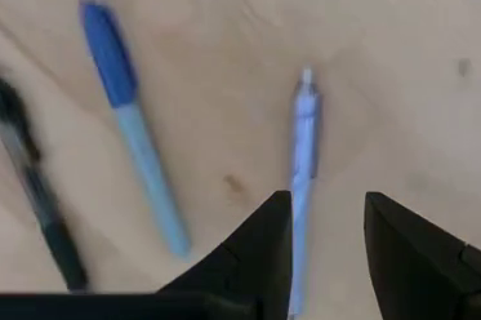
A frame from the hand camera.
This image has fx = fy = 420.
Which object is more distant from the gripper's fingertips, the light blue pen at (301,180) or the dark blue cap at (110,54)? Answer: the dark blue cap
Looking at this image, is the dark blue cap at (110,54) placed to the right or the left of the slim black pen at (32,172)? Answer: right
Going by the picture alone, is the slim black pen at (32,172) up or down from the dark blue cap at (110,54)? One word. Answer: down
